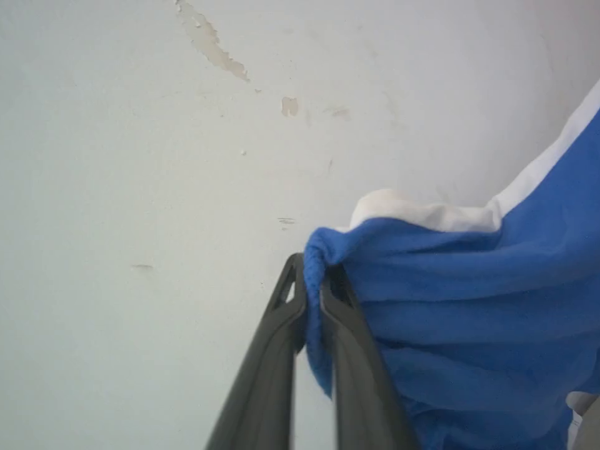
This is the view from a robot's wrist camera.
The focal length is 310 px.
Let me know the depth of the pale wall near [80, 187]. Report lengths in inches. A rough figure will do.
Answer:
9 in
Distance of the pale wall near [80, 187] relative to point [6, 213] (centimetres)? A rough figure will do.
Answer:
5 cm
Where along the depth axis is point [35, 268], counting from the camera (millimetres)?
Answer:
233 mm
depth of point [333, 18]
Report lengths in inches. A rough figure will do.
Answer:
10 in
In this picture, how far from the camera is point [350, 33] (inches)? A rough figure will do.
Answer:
11 in
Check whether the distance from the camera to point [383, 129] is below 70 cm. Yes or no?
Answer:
Yes
